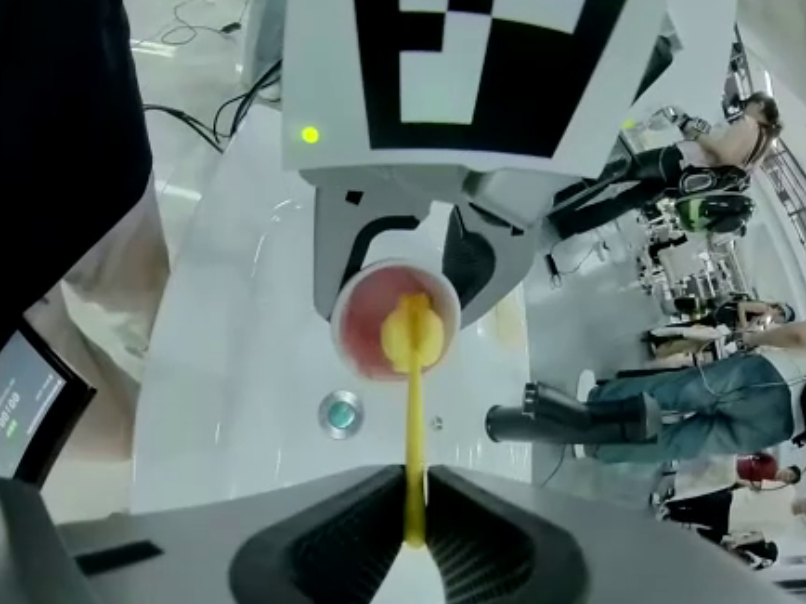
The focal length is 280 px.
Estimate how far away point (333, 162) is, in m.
0.07
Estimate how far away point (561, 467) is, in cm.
127.0
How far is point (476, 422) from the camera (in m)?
0.31
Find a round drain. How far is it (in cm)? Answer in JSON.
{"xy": [337, 411], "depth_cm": 23.8}
